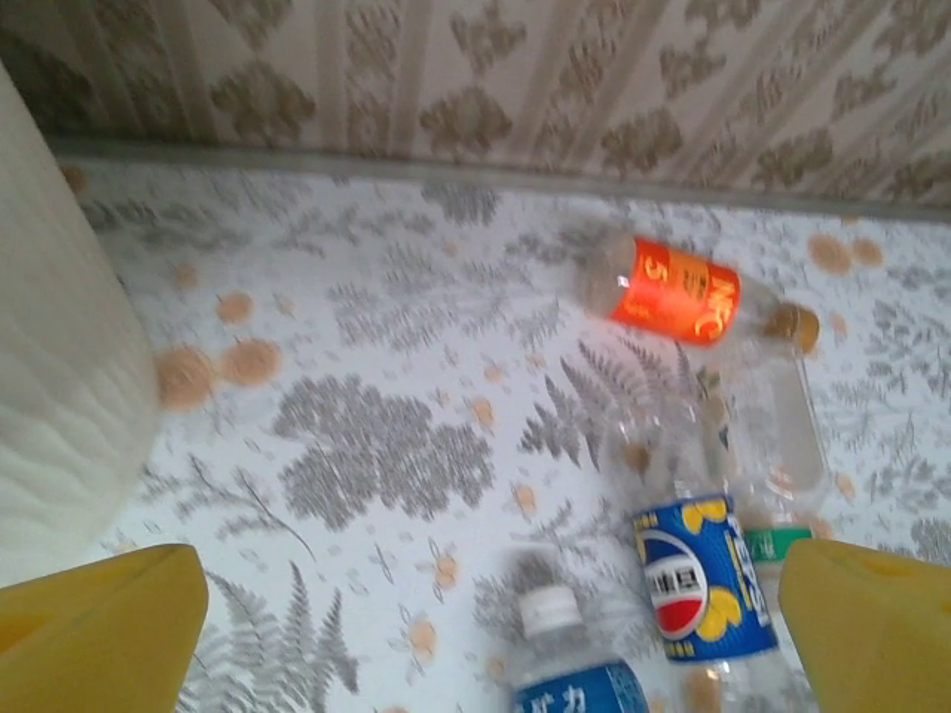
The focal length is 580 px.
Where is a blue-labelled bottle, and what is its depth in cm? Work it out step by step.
Location: (711, 609)
Endpoints: (646, 582), (746, 549)
Size in the image = √((746 − 646)² + (582 − 549)²) = 105 px
Actual size ≈ 5.4 cm
Distance from the camera = focal length × actual size / size in the image = 580 × 5.4 / 105 = 29.8 cm
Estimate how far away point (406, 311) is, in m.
0.379
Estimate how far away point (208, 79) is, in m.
0.373
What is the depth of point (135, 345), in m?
0.285
